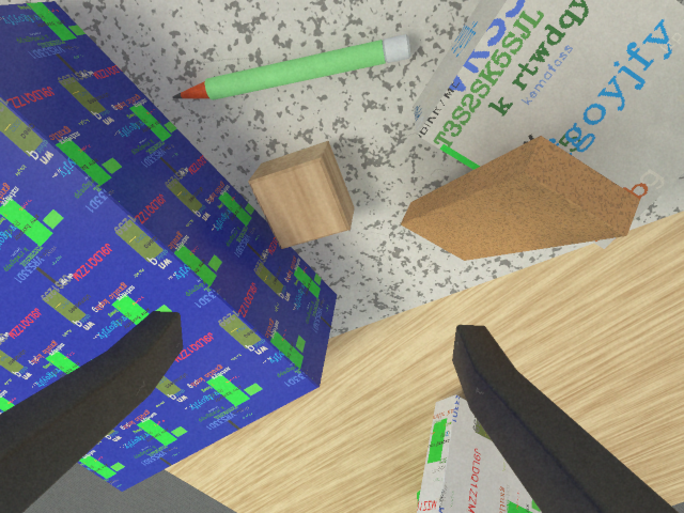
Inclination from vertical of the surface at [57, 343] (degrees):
90
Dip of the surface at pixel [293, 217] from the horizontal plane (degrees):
0
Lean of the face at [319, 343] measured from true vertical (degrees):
0
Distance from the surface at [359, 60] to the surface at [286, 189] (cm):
7
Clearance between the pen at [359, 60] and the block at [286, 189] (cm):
3
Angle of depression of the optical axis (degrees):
58
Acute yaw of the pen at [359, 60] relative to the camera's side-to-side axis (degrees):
12
